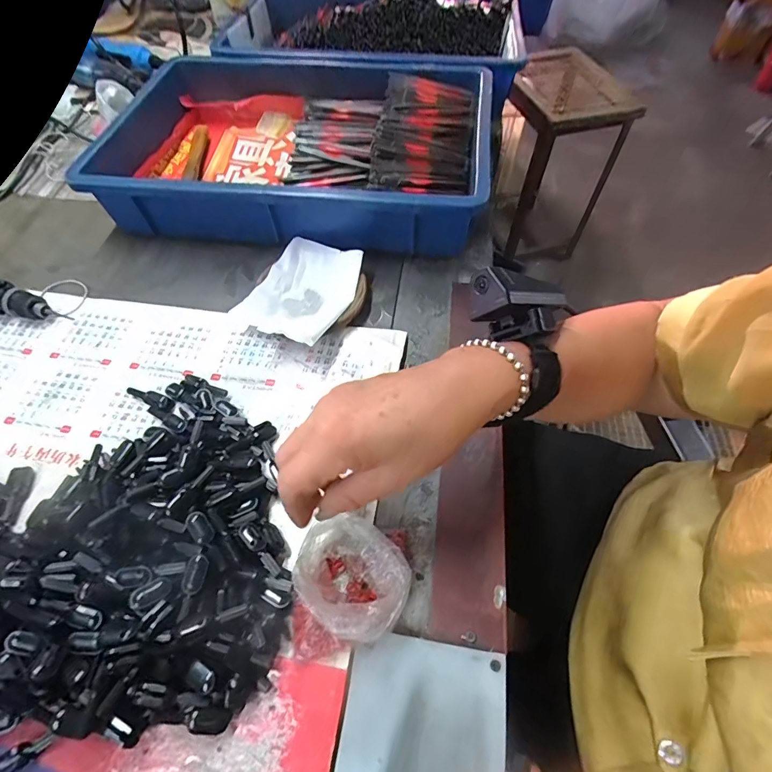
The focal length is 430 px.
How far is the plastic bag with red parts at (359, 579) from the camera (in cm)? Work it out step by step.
Endpoints: (352, 513), (352, 645)
True size ≈ 8.6 cm
Apparent size = 645 - 513 = 132 px
Distance from the camera = focal length * true size / apparent size = 430 * 8.6 / 132 = 28.0 cm
